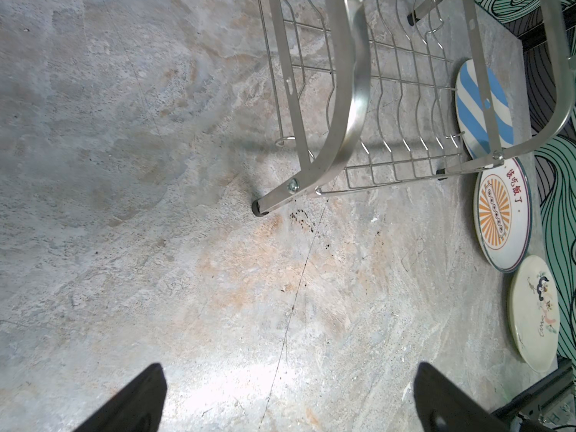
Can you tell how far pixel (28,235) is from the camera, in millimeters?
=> I'd estimate 167 mm.
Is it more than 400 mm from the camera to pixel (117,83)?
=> nope
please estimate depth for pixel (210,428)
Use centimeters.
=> Around 20.4 cm.
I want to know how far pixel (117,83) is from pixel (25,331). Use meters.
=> Close to 0.170 m.
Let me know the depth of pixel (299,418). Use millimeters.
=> The camera is 242 mm from pixel (299,418).
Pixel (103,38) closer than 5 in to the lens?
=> nope
